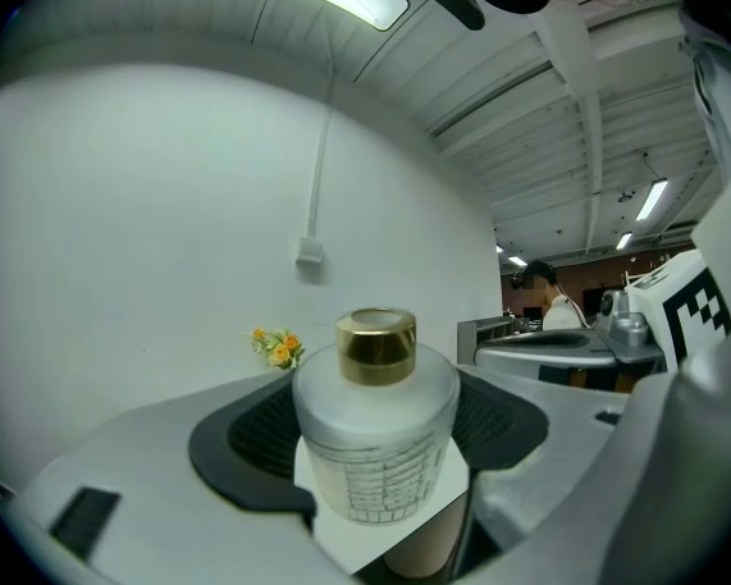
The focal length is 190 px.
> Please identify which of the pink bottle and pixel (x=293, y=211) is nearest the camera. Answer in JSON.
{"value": null}
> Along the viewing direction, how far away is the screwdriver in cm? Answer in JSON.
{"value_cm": null}
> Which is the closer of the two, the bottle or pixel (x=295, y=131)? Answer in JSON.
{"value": "bottle"}
